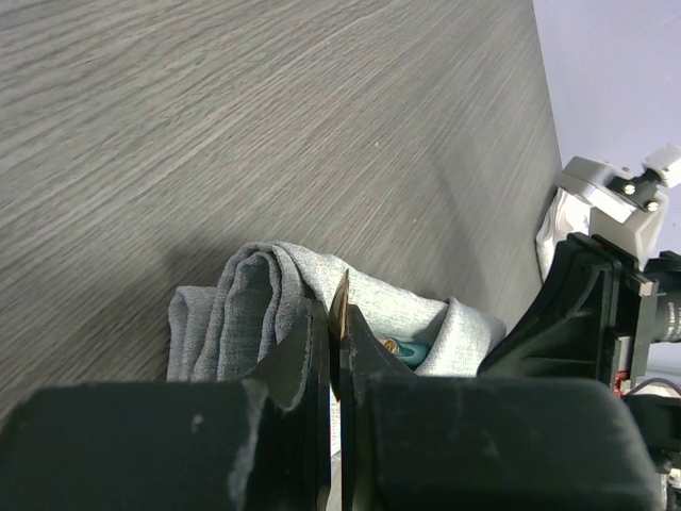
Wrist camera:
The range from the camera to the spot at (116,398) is 33 mm.
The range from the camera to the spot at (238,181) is 183 mm.
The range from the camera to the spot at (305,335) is 105 mm.
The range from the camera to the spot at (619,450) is 31 mm.
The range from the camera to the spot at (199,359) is 157 mm.
